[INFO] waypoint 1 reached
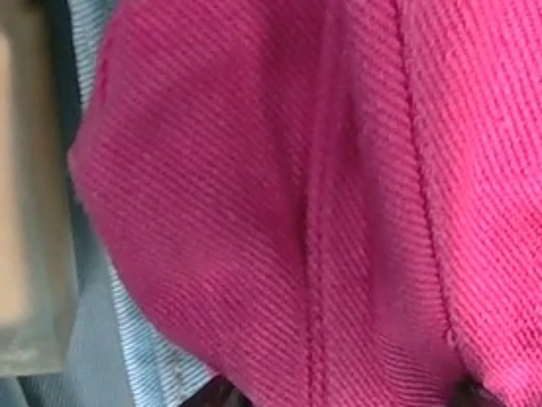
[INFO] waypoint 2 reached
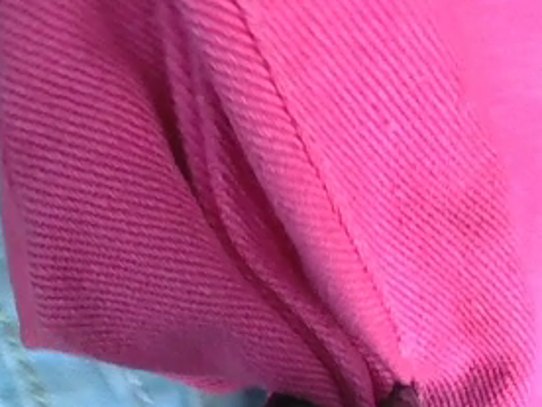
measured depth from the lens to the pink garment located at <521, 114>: 16 cm
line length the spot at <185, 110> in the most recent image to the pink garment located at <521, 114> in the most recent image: 8 cm
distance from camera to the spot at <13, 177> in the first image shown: 14 cm
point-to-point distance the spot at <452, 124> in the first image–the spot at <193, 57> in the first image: 4 cm
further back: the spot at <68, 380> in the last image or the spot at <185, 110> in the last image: The spot at <68, 380> in the last image
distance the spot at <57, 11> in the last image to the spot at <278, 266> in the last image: 5 cm
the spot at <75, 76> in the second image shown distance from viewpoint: 13 cm
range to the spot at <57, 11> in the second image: 13 cm
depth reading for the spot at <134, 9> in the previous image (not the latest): 12 cm
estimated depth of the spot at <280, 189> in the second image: 13 cm
